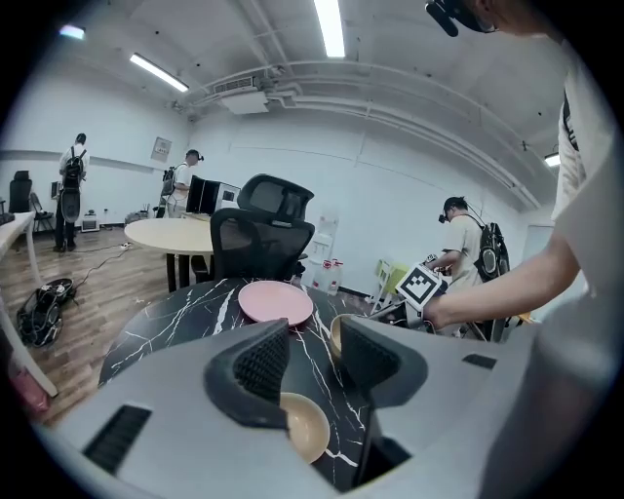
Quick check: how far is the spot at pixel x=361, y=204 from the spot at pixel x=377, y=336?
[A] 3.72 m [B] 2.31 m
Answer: [B]
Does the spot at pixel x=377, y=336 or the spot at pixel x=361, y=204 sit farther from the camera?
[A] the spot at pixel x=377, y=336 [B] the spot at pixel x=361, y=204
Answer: [B]
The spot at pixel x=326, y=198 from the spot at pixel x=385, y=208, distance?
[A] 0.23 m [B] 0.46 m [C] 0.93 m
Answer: [C]
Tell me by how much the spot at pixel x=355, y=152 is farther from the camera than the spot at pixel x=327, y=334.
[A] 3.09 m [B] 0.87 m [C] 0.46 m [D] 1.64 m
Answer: [D]
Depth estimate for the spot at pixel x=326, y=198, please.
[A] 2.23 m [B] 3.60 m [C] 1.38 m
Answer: [A]
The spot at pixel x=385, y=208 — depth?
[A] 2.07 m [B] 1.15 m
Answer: [A]
